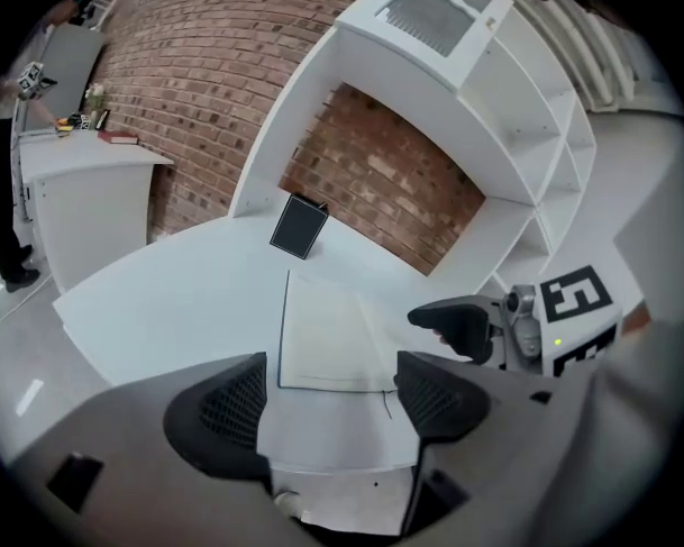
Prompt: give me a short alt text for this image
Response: Wrist-camera view of a gripper over an open blank book, with a second gripper carrying black-and-white markers to the right and a brick wall behind.

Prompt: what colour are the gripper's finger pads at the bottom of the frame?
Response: They're black.

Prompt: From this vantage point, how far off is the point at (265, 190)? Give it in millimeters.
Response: Approximately 449 mm.

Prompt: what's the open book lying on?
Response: It's lying on a white desk.

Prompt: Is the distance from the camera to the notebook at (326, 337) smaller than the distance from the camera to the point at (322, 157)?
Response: Yes.

